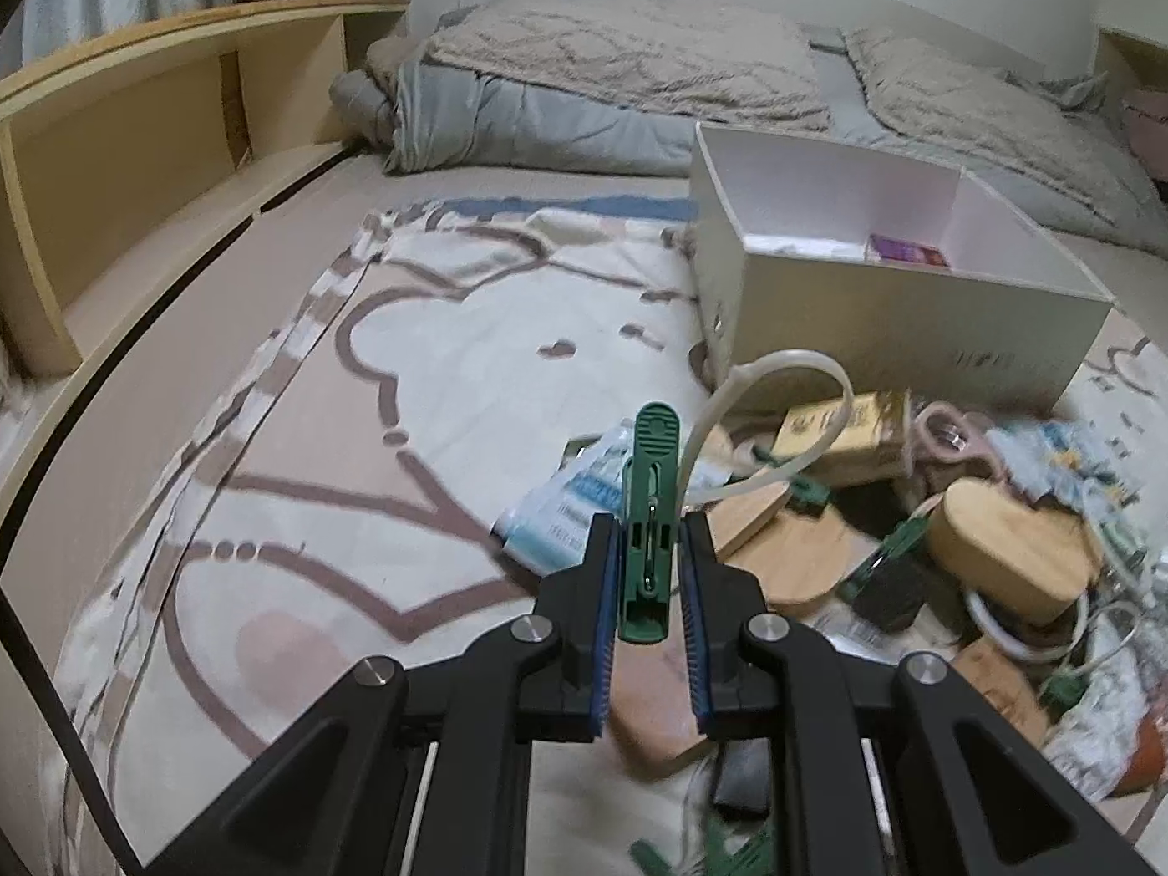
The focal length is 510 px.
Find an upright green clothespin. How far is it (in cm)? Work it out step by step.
Location: (654, 494)
Opposite edges: (622, 522), (674, 524)
Apparent size = √((674 - 622)² + (524 - 522)²) = 52 px
True size ≈ 1.1 cm
Distance = focal length × true size / apparent size = 510 × 1.1 / 52 = 10.8 cm
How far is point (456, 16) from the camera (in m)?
0.86
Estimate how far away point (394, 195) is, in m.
0.59
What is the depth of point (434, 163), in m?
0.67
